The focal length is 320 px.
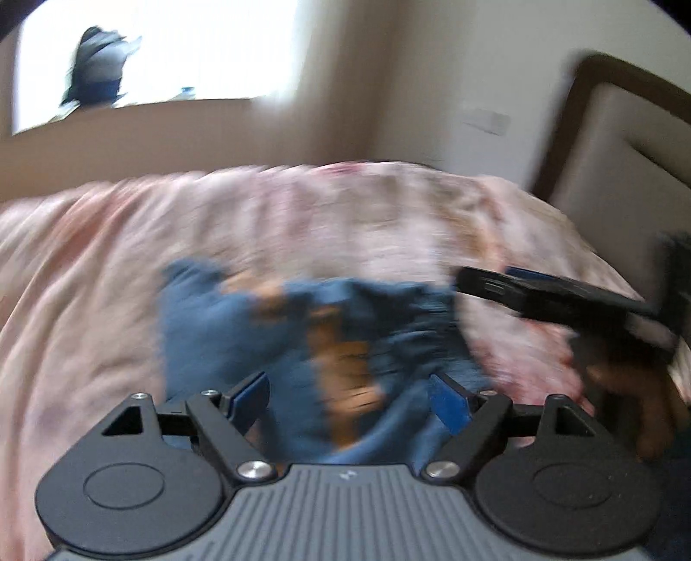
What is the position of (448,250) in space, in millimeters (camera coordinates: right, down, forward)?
(113, -53, 353)

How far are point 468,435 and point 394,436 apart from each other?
104 mm

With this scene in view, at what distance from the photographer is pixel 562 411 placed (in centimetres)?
7.9

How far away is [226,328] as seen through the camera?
6.85 inches

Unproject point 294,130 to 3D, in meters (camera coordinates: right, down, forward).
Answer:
(-0.258, -0.786, 1.353)

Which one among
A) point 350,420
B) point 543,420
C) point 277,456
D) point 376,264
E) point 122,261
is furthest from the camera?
point 376,264

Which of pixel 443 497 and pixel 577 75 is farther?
pixel 577 75

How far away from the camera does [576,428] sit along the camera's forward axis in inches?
2.82

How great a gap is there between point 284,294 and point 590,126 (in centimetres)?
85.0

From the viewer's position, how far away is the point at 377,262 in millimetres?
312

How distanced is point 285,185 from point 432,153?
1.124 meters

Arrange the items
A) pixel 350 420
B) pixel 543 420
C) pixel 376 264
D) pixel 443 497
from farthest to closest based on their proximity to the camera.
pixel 376 264 > pixel 350 420 > pixel 543 420 > pixel 443 497

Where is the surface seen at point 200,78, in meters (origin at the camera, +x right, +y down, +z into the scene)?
(-0.924, -1.363, 1.492)

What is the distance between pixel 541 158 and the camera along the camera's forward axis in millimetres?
698

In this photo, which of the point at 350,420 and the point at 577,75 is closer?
the point at 350,420

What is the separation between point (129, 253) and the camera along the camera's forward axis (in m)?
0.234

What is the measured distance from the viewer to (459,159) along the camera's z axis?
1.171 m

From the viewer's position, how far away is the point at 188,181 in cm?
33.1

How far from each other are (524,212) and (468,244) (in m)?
0.248

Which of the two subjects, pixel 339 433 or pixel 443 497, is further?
pixel 339 433

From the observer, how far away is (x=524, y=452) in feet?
0.197

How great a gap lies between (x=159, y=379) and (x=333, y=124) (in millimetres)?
1534

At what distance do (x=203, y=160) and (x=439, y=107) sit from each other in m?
1.117
